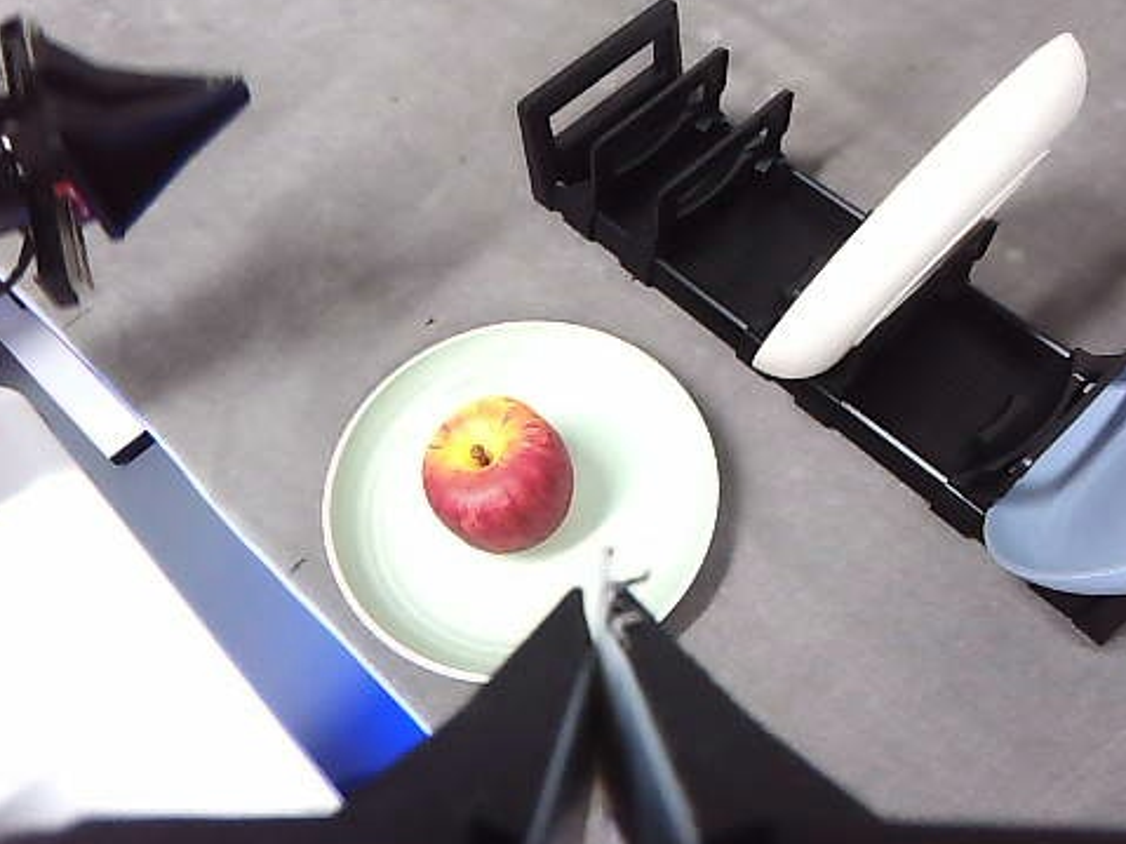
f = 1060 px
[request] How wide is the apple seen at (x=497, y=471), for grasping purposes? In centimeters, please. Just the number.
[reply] 7.3
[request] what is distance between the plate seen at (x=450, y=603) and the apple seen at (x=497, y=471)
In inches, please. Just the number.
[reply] 3.0
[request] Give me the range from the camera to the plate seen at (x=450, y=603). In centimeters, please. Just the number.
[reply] 51.9
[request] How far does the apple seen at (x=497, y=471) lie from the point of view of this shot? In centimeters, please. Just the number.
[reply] 49.1
